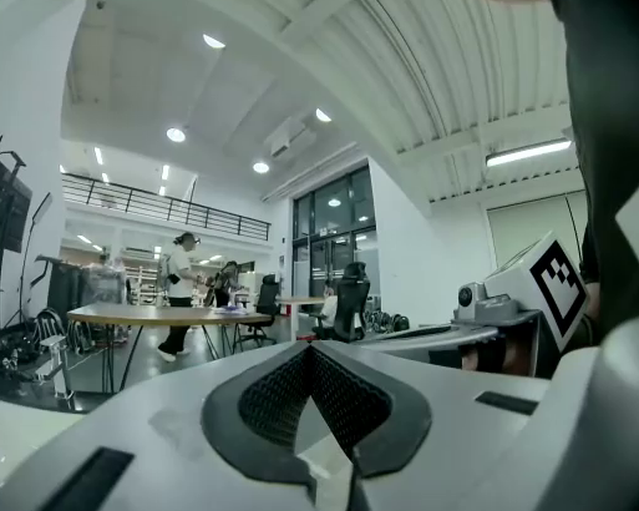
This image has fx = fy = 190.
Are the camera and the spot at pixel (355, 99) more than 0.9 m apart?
Yes

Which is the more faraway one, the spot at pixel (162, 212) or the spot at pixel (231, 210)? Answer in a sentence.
Comparing how far the spot at pixel (162, 212) and the spot at pixel (231, 210) are from the camera, the farther is the spot at pixel (231, 210).

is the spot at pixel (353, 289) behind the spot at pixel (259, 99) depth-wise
No

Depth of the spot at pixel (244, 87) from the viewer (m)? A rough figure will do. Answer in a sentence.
Seen from the camera, the spot at pixel (244, 87) lies at a depth of 3.3 m.

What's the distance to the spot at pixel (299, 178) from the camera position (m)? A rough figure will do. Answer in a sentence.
The camera sees the spot at pixel (299, 178) at a depth of 6.0 m.

